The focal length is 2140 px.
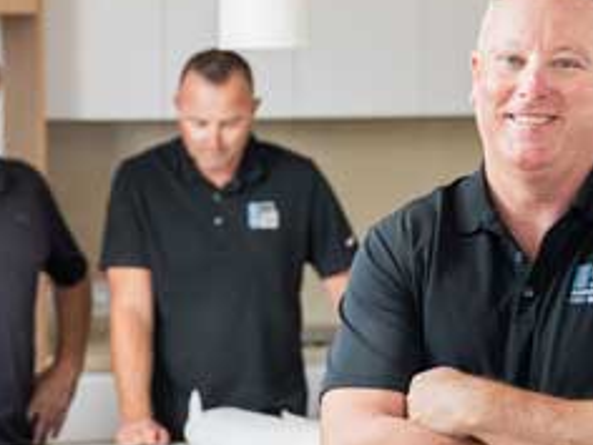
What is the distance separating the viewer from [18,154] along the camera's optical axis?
6.42 metres

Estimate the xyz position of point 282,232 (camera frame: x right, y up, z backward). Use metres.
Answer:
(-0.03, -0.02, -4.41)

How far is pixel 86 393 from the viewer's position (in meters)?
6.09

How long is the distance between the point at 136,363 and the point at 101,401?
1.88 meters

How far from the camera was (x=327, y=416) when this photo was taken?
99.3 inches

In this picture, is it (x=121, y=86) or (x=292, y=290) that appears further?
(x=121, y=86)

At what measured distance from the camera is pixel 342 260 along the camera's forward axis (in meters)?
4.43

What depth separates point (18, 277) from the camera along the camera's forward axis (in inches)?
171

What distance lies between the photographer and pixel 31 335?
4.38 metres

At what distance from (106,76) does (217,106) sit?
2.10 m

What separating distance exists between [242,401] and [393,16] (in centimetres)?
237

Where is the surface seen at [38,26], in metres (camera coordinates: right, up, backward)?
(-0.75, 0.57, -6.16)

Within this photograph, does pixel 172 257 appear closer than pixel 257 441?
No

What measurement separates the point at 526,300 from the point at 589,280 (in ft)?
0.24

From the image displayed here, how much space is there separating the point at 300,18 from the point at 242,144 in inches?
11.1

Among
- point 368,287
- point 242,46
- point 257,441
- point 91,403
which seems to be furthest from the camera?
point 91,403

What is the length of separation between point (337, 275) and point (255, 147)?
1.03 feet

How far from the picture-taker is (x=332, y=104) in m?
6.54

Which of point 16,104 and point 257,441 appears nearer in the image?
point 257,441

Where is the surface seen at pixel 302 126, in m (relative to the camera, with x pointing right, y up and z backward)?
(0.02, 0.31, -6.98)

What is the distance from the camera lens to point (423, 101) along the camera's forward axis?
6611mm

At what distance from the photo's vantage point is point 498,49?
2401 millimetres

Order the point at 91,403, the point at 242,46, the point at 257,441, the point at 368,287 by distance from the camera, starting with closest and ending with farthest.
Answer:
the point at 368,287 < the point at 257,441 < the point at 242,46 < the point at 91,403
